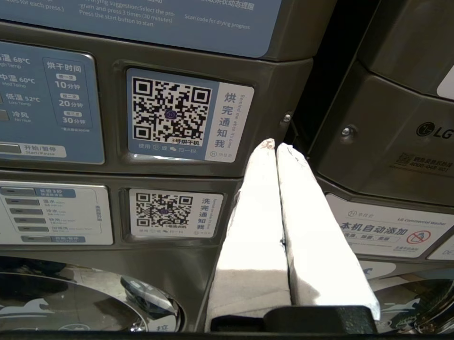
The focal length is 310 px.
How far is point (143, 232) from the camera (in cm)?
37.5
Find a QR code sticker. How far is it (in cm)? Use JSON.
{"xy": [172, 104], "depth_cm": 25.4}
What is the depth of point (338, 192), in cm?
36.5
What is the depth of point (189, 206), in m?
0.352
